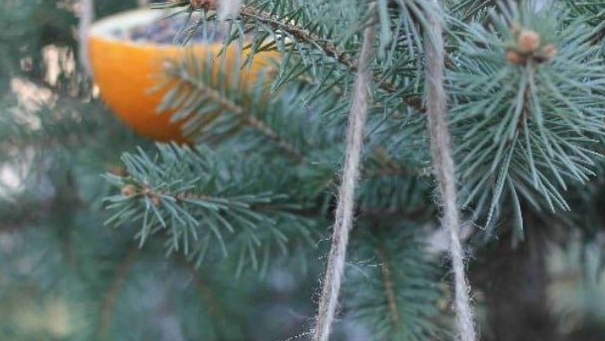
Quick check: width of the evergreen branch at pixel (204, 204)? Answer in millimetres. about 41 millimetres
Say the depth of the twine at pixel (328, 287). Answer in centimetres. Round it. about 47 centimetres
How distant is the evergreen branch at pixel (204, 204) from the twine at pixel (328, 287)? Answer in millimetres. about 83 millimetres
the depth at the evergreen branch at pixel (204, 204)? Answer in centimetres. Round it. about 54 centimetres
